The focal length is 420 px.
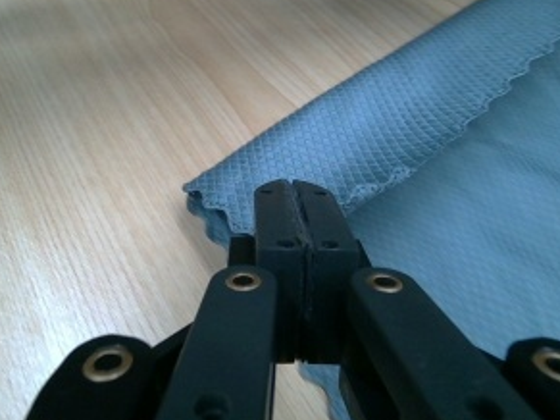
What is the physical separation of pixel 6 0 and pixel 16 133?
10.0cm

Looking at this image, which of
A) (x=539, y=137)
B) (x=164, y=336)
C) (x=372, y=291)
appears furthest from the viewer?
(x=539, y=137)

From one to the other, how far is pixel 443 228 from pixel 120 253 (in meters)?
0.113

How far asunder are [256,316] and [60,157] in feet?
0.435

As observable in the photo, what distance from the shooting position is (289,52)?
0.197 meters

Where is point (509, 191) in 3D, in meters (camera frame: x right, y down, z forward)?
(0.085, -0.007, 0.161)

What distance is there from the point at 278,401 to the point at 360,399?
0.057m

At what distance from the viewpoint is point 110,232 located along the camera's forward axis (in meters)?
0.144

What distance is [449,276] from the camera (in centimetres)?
14.2

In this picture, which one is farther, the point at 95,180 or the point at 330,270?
the point at 95,180

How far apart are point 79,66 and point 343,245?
0.548ft

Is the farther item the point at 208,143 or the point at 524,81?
the point at 524,81

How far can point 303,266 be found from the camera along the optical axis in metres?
0.079

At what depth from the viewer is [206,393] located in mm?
50

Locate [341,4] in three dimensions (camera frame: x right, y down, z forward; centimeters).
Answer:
(3.2, -10.8, 21.9)

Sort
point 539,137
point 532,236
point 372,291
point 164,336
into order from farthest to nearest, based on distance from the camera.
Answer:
point 539,137 → point 532,236 → point 164,336 → point 372,291

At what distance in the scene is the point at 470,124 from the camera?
17.8cm

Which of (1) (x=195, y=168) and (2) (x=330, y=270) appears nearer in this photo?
(2) (x=330, y=270)

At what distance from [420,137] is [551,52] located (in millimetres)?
106

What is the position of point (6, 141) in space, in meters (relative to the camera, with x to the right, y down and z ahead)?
(-0.111, -0.028, 0.163)

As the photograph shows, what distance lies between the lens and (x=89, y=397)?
0.051 m

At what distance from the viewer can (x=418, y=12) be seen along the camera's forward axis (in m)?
0.218

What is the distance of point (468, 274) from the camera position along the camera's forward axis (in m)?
0.142
